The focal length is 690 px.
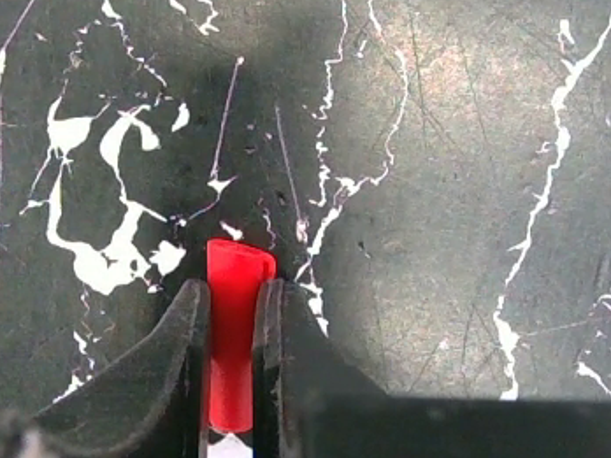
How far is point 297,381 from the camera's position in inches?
3.45

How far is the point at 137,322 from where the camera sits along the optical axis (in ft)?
0.505

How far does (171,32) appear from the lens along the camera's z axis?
14.0 centimetres

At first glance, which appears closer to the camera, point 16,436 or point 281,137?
point 16,436

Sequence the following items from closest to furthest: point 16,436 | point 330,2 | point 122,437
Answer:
point 16,436 < point 122,437 < point 330,2

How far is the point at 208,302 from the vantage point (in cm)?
12.8

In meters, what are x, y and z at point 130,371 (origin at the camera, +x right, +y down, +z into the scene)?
(-0.023, 0.019, 0.091)

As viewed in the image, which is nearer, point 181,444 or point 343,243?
point 181,444

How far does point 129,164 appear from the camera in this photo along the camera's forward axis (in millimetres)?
146

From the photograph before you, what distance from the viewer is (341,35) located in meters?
0.141

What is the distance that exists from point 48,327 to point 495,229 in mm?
102

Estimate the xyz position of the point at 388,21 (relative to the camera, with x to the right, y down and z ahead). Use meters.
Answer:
(0.017, -0.042, 0.141)

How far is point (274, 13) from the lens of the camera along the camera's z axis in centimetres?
14.0

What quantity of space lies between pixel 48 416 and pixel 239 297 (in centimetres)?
7.4

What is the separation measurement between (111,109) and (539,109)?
0.090 m

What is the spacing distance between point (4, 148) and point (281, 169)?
0.195 ft

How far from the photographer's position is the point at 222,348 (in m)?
0.148

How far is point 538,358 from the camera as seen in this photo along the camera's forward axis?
0.158 m

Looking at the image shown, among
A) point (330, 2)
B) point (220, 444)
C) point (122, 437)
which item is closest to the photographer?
point (122, 437)

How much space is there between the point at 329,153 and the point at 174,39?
0.040m

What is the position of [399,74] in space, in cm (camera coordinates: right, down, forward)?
(1.9, -3.2, 14.3)

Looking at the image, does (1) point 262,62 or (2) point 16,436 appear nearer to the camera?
(2) point 16,436
